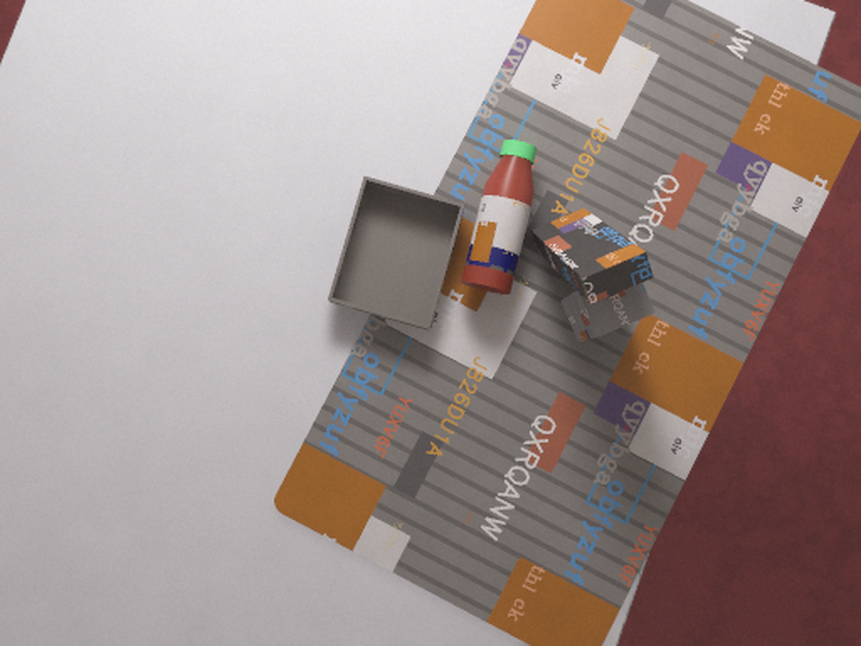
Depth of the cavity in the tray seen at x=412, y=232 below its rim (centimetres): 2.4 centimetres
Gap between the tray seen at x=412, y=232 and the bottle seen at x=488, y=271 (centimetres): 1.2 centimetres
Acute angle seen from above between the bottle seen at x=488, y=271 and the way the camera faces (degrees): 13 deg
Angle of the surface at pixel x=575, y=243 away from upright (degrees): 25 deg
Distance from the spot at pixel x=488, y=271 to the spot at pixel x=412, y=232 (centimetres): 8.5 centimetres
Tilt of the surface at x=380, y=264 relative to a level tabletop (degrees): 0 deg
